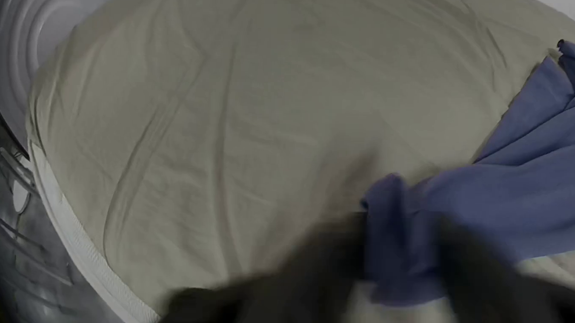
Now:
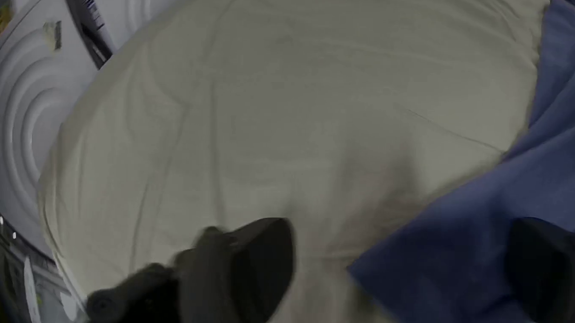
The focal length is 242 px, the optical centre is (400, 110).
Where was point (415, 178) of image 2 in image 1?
[374, 172]
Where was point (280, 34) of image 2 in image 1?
[303, 22]
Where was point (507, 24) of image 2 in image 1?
[493, 73]
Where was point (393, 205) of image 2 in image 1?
[352, 187]
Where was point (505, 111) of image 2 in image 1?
[460, 145]
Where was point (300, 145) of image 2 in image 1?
[296, 122]
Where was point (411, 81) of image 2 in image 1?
[395, 99]
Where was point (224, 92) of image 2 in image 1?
[243, 57]
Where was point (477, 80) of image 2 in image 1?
[447, 114]
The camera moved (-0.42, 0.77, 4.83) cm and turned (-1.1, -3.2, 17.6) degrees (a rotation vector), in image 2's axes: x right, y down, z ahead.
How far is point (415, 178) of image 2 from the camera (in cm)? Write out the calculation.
Same point in image 1: (374, 172)
Lens distortion: small
Without the rotation = (374, 172) rotated by (1.1, 3.2, -17.6) degrees = (407, 170)
Disparity in x = 407 - 415 = -8 px, too small to triangulate
Depth by eye ≈ 14.3 cm
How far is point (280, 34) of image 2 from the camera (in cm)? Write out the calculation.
Same point in image 1: (303, 22)
Lens distortion: too large to triangulate
Depth by eye ≈ 26.0 cm
